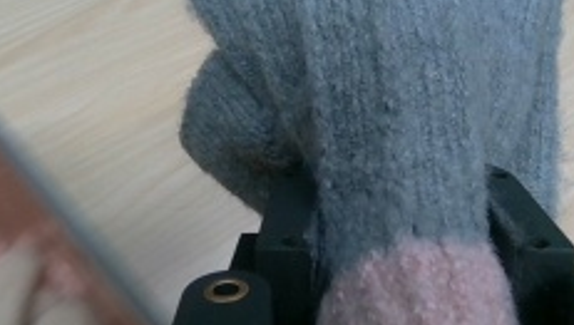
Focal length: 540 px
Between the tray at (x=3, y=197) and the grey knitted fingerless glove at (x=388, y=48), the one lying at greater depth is the tray.
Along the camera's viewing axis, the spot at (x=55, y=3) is 13.6 inches out.
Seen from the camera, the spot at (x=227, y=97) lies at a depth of 4.3 inches.
